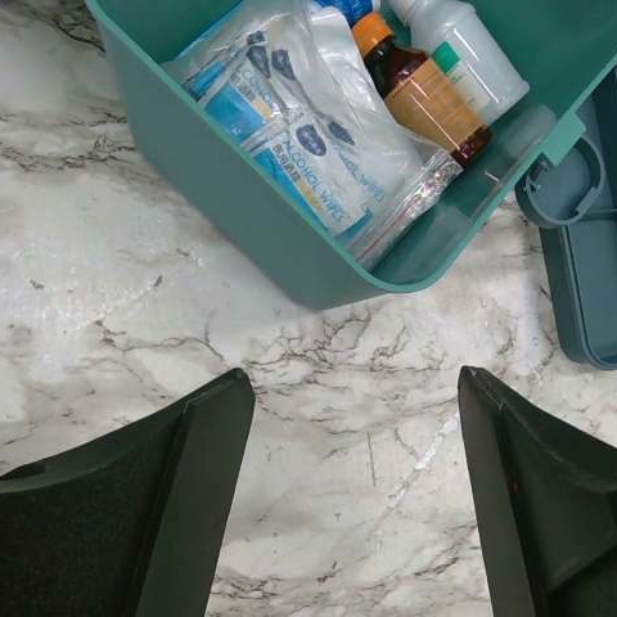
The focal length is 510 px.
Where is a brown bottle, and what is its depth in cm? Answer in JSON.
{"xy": [418, 93], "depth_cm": 28.2}
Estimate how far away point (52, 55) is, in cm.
25.6
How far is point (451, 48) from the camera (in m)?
0.294
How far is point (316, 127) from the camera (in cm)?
20.8
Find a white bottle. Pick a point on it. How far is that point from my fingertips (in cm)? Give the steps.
Where the fingertips would meet: pixel (354, 378), depth ≈ 14.9 cm
White bottle: pixel (449, 31), depth ≈ 29.2 cm
Ahead = object depth - fingertip depth = 29.2 - 14.9 = 14.3 cm
Right of the fingertips ≈ 4.8 cm
Down from the fingertips ≈ -18.4 cm
Straight-line distance = sqrt(ahead^2 + right^2 + down^2) = sqrt(14.3^2 + 4.8^2 + (-18.4)^2) = 23.8 cm
